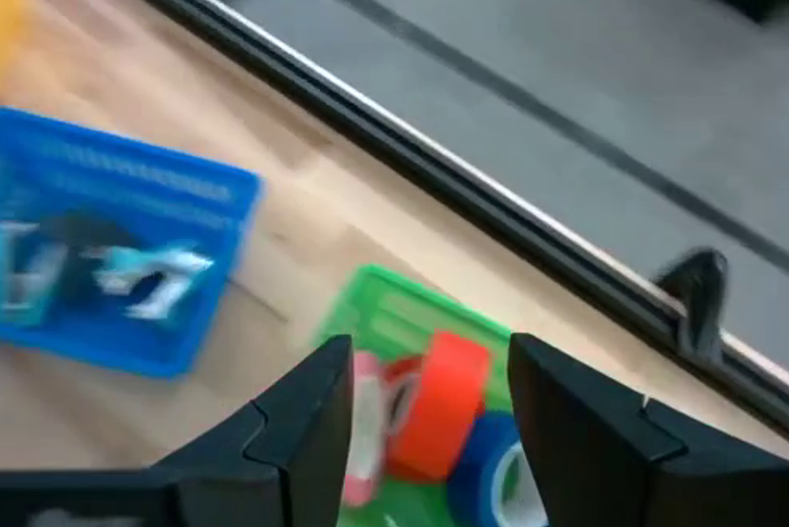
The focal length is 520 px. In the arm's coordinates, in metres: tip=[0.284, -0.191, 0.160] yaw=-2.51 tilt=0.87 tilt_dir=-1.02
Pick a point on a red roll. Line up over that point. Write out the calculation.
Red roll: at (443, 406)
Spot straight below the gripper: (387, 467)
Offset right in the image ≈ 0.019 m
Offset up in the image ≈ 0.018 m
Image right, in the arm's axes = (cos(yaw), sin(yaw)) = (cos(-2.51), sin(-2.51)) = (-0.807, -0.590)
Image up, in the arm's axes = (-sin(yaw), cos(yaw)) = (0.590, -0.807)
Move = offset right * image right + offset up * image up = 0.019 * (-0.807, -0.590) + 0.018 * (0.590, -0.807) = (-0.005, -0.026) m
Goal = tip + move = (0.284, -0.191) + (-0.005, -0.026) = (0.279, -0.217) m
Length of the move = sqrt((-0.005)^2 + (-0.026)^2) = 0.026 m
Lined up before moving (within 0.02 m)? 0.026 >= 0.02, so no
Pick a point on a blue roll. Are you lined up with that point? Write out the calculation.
Blue roll: at (500, 478)
Spot straight below the gripper: (387, 467)
Offset right in the image ≈ 0.049 m
Offset up in the image ≈ -0.005 m
Image right, in the arm's axes = (cos(yaw), sin(yaw)) = (cos(-2.51), sin(-2.51)) = (-0.807, -0.590)
Image up, in the arm's axes = (-sin(yaw), cos(yaw)) = (0.590, -0.807)
Move = offset right * image right + offset up * image up = 0.049 * (-0.807, -0.590) + (-0.005) * (0.590, -0.807) = (-0.042, -0.025) m
Goal = tip + move = (0.284, -0.191) + (-0.042, -0.025) = (0.242, -0.216) m
Length of the move = sqrt((-0.042)^2 + (-0.025)^2) = 0.049 m
Lined up (within 0.02 m)? 0.049 >= 0.02, so no
